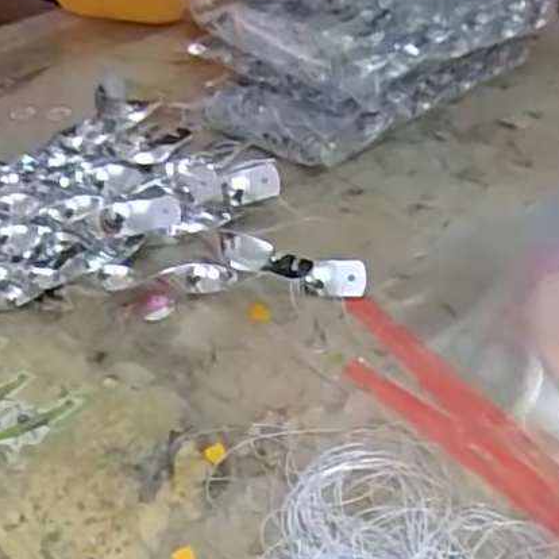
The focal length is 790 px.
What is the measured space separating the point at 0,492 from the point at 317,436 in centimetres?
17.4

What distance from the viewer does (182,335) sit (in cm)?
50.5

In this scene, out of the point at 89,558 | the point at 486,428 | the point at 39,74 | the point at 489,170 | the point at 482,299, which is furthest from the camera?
the point at 39,74

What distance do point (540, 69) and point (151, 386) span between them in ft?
1.731

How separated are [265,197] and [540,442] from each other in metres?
0.265

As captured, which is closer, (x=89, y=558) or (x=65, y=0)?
(x=89, y=558)

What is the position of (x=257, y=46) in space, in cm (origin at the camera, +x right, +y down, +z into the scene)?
(-1.9, -20.0, 67.5)

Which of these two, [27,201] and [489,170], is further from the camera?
[489,170]

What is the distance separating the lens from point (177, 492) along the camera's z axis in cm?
41.8

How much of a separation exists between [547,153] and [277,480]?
385 millimetres

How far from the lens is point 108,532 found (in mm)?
402

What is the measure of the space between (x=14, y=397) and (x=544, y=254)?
1.180 feet

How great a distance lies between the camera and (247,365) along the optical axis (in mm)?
487

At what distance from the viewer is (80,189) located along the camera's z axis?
0.564m

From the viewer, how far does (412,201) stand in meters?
0.611

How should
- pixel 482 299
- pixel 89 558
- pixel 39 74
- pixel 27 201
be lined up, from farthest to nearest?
pixel 39 74, pixel 27 201, pixel 482 299, pixel 89 558

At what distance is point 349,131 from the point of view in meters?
0.654

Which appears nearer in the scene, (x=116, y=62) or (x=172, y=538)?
(x=172, y=538)

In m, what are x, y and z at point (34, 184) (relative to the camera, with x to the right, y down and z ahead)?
(-0.178, -0.069, 0.576)

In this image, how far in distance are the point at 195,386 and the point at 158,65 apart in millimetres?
493

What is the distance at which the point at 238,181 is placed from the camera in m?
0.575

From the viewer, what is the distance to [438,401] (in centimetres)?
45.7

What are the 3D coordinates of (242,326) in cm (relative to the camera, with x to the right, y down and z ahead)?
(-2.4, 3.0, 51.1)
